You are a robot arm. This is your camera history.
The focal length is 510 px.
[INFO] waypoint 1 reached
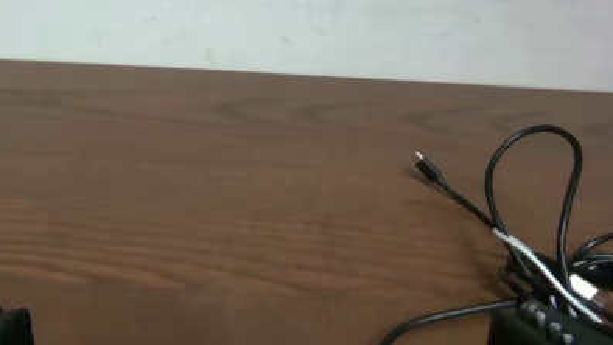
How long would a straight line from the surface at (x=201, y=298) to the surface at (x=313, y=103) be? 29.7 cm
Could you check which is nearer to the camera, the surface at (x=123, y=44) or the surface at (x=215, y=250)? It looks like the surface at (x=215, y=250) is nearer.
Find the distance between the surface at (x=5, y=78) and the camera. Roughly 53.6 cm from the viewpoint.
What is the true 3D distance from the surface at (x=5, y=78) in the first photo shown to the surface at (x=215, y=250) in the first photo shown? Approximately 37.0 cm.
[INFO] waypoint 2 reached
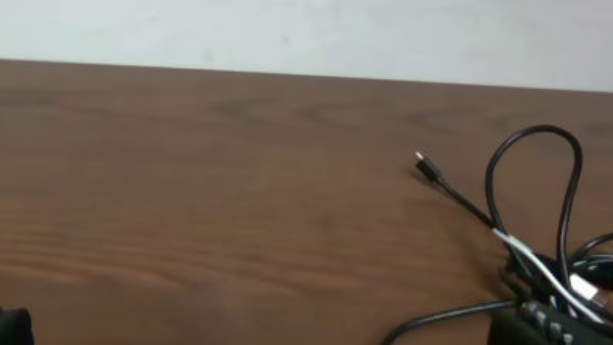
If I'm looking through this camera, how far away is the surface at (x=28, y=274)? Its depth is about 31.0 cm.
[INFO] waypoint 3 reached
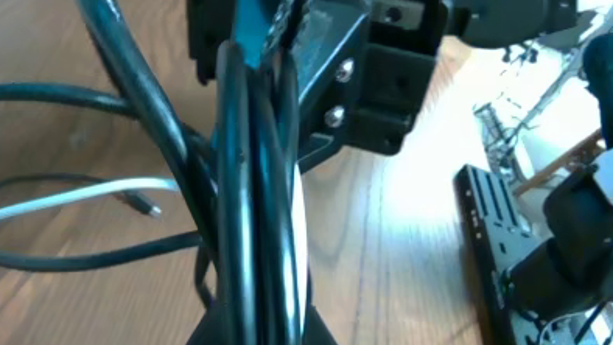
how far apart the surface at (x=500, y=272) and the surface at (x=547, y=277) roughly 5.7 cm
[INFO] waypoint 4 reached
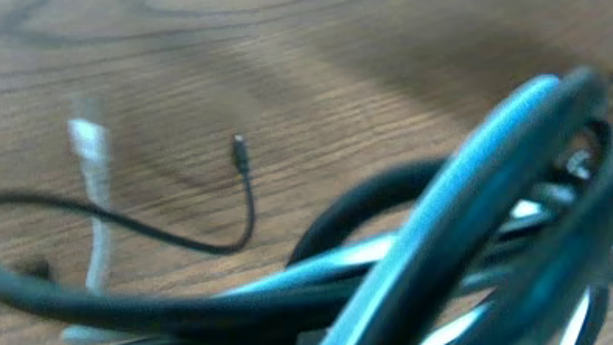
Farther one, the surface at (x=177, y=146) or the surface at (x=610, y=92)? Looks like the surface at (x=610, y=92).
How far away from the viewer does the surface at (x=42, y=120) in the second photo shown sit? Depth: 46.7 cm.
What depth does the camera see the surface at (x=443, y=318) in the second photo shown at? I'd say 31.8 cm.
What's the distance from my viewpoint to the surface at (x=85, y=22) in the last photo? I'd say 34.6 cm.
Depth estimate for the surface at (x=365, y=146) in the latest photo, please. Its depth is about 36.2 cm.
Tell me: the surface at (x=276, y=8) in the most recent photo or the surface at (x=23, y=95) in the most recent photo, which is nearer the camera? The surface at (x=23, y=95) in the most recent photo is nearer.
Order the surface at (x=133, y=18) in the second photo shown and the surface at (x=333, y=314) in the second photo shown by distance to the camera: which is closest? The surface at (x=333, y=314) in the second photo shown, it seems.
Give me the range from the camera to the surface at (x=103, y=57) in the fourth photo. Somewhere near 34.0 cm.
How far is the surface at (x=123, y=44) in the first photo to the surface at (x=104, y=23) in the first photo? It comes to 3.1 cm.
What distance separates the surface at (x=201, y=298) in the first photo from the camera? Maybe 31.0 cm.
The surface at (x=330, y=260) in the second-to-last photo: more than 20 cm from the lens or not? Yep
